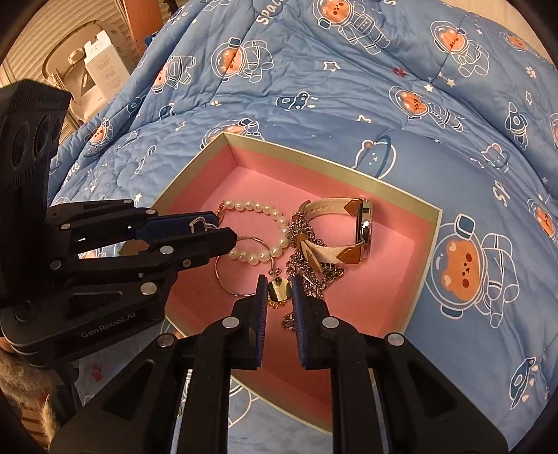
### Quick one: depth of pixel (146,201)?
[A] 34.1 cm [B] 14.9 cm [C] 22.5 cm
C

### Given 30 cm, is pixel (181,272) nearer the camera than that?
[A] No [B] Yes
B

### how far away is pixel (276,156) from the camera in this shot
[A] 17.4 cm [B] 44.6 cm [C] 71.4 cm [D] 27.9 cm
A

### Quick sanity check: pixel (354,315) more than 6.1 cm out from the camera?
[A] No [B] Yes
B

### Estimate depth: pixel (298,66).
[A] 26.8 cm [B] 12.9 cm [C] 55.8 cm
A

